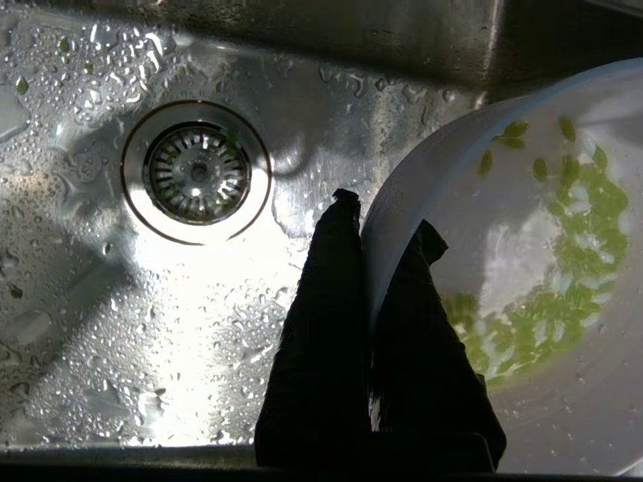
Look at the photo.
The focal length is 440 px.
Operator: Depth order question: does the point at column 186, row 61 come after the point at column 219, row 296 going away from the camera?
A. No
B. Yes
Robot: A. No
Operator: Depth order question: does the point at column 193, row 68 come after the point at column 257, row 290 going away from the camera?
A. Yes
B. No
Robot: B. No
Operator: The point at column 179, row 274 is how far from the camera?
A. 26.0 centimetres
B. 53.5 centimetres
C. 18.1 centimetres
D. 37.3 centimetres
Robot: D. 37.3 centimetres
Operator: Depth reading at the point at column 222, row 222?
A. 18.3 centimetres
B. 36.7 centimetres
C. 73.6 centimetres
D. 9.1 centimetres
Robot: B. 36.7 centimetres
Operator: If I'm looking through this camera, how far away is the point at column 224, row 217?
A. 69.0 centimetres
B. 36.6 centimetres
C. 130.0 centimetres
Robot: B. 36.6 centimetres
